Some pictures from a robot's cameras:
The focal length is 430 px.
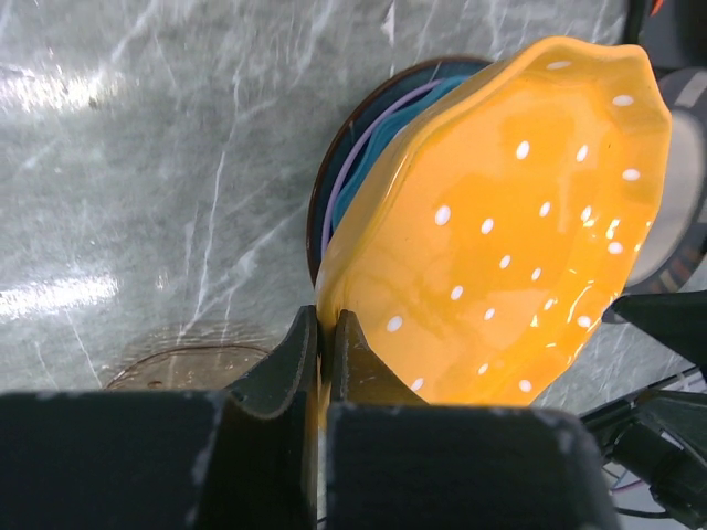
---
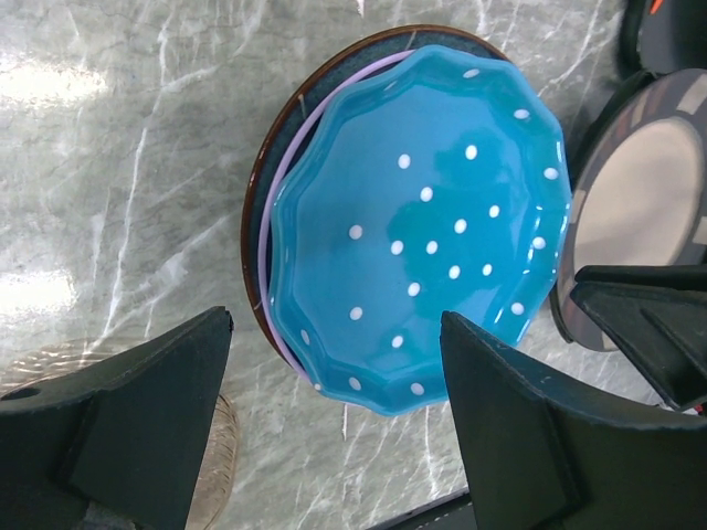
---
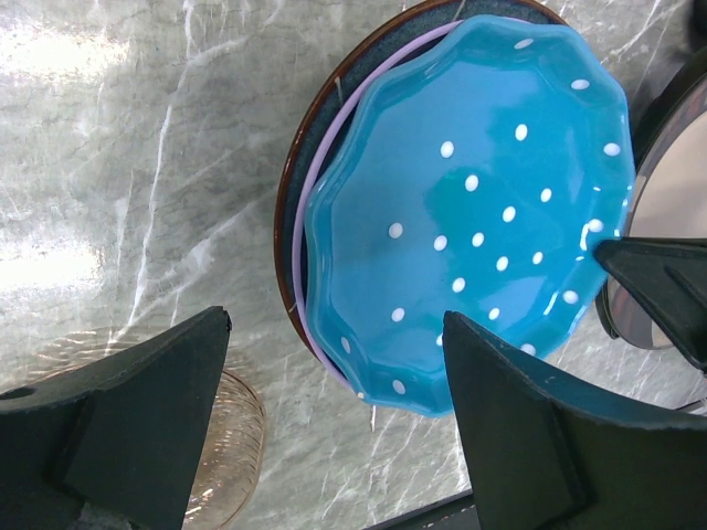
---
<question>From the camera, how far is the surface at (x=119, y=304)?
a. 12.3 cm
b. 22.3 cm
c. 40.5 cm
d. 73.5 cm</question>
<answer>b</answer>
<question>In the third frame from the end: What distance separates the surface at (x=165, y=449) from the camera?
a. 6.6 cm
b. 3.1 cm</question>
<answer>b</answer>
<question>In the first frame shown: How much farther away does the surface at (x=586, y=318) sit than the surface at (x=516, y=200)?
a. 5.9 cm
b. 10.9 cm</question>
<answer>a</answer>
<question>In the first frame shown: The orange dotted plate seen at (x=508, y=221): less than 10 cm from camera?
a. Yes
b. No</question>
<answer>b</answer>
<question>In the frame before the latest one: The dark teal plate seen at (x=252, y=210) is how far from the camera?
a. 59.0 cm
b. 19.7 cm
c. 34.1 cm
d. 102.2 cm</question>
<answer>b</answer>
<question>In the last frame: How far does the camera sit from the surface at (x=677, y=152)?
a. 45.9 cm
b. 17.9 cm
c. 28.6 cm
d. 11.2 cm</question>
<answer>c</answer>
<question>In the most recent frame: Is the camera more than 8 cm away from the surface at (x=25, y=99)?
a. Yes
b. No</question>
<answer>a</answer>
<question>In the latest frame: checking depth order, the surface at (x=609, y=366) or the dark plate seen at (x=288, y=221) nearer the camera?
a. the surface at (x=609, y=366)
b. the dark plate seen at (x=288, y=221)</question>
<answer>b</answer>
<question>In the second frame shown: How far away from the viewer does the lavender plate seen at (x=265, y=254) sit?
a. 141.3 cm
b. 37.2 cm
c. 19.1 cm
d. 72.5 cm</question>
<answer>c</answer>
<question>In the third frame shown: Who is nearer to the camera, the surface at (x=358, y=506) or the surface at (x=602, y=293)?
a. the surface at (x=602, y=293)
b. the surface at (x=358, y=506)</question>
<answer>a</answer>
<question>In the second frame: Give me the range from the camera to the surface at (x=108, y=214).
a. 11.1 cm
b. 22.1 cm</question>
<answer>b</answer>
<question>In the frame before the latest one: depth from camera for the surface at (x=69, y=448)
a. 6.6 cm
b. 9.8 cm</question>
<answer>a</answer>
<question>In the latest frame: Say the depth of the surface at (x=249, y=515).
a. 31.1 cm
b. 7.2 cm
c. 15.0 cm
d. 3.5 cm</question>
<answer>a</answer>
